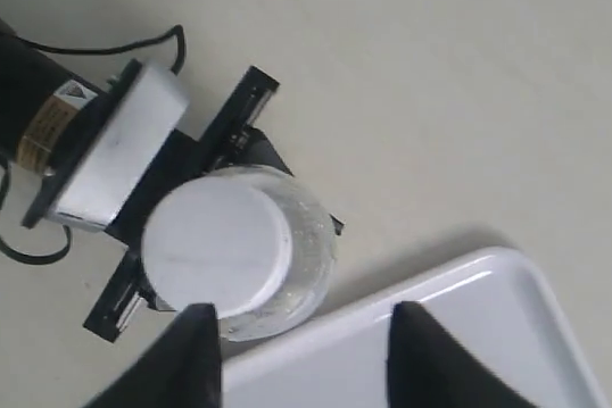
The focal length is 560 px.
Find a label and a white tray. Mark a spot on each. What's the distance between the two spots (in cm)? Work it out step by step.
Label: pixel (59, 108), depth: about 27.5 cm
White tray: pixel (305, 402), depth: about 36.4 cm
Offset in the image plane: about 21.5 cm
Depth offset = 36.4 - 27.5 = 8.9 cm
Straight-line distance = sqrt(offset in the image plane^2 + depth offset^2) = sqrt(21.5^2 + 8.9^2) = 23.3 cm
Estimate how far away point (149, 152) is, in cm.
22.2
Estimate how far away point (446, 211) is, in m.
0.38
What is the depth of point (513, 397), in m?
0.08
